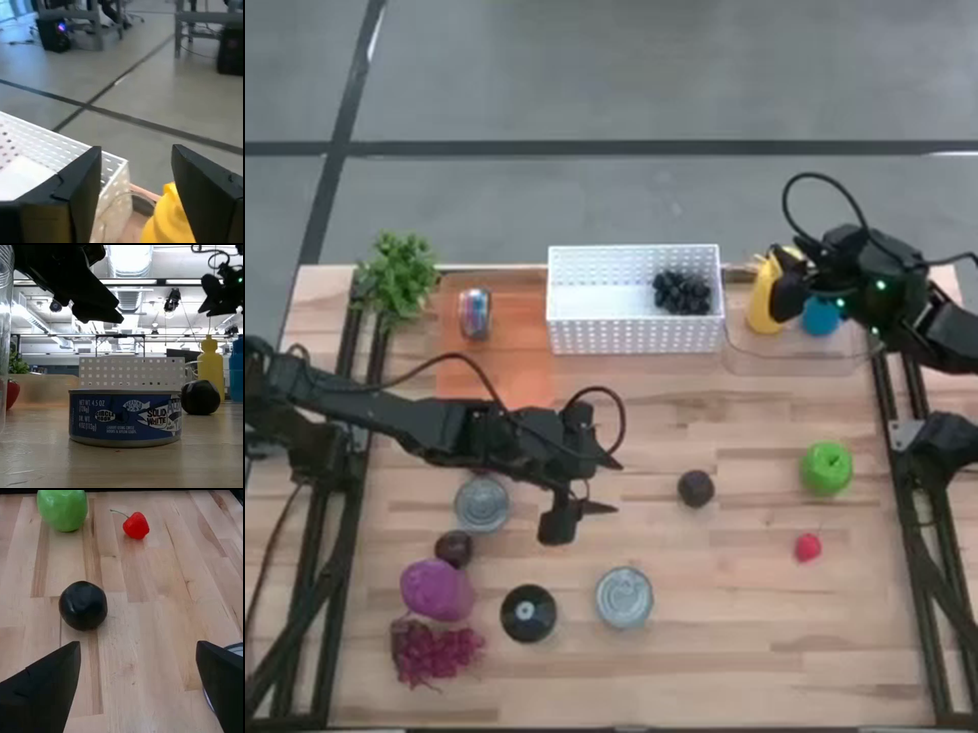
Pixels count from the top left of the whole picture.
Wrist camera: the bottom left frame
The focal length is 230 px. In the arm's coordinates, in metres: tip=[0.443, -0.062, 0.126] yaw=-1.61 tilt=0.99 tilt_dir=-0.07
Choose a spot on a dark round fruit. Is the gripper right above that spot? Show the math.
Dark round fruit: pixel (83, 604)
Where the gripper would land: (124, 714)
Gap right in the image ≈ -0.046 m
Gap up in the image ≈ 0.100 m
Image right, in the arm's axes = (cos(yaw), sin(yaw)) = (cos(-1.61), sin(-1.61)) = (-0.039, -0.999)
Image up, in the arm's axes = (-sin(yaw), cos(yaw)) = (0.999, -0.039)
Move = gap right × image right + gap up × image up = -0.046 × (-0.039, -0.999) + 0.100 × (0.999, -0.039) = (0.102, 0.042) m
Target = tip + move = (0.443, -0.062) + (0.102, 0.042) = (0.545, -0.020) m
Distance to move = √(0.102² + 0.042²) = 0.110 m
Lined up (within 0.02 m)? 0.110 ≥ 0.02, so no
